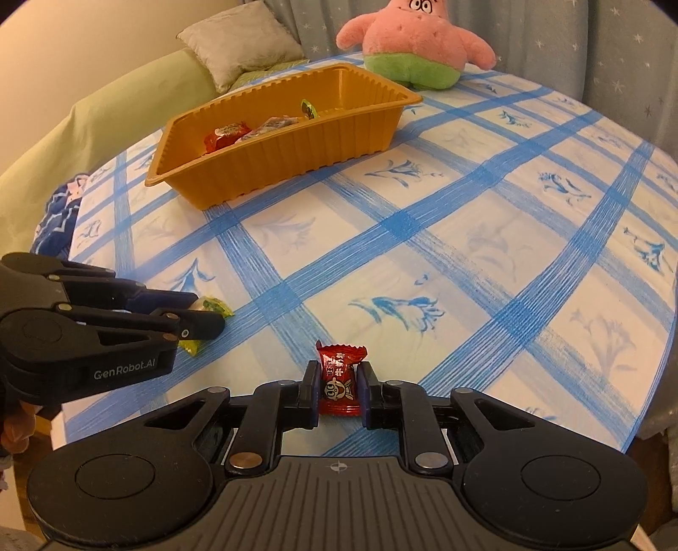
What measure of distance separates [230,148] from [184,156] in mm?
157

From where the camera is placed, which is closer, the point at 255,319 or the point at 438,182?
the point at 255,319

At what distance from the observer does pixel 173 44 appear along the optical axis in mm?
1010

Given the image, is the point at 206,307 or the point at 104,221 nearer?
the point at 206,307

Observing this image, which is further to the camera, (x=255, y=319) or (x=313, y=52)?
(x=313, y=52)

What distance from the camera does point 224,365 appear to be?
0.19 m

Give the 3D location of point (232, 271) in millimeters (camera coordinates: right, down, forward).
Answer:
(-84, -17, 239)

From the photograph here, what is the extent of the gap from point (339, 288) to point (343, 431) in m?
0.10

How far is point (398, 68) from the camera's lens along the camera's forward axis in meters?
0.39

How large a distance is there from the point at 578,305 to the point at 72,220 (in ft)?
3.87

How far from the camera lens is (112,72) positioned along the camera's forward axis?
3.009ft

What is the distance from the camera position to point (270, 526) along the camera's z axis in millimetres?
40

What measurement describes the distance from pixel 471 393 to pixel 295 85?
1.463ft

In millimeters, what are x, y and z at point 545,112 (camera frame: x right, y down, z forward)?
(325, -284, 359)

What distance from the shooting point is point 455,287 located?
20.0 cm

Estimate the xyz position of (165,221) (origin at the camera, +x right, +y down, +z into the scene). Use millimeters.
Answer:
(-190, -79, 304)

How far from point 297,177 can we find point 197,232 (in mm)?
114

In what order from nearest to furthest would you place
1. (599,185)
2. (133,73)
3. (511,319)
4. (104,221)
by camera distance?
1. (511,319)
2. (599,185)
3. (104,221)
4. (133,73)

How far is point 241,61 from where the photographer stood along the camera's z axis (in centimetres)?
97.5

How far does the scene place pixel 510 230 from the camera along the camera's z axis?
223 millimetres

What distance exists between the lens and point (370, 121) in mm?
272

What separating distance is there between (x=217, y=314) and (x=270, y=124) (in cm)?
27.5

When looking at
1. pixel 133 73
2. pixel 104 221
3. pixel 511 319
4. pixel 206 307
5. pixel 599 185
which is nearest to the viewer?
pixel 511 319
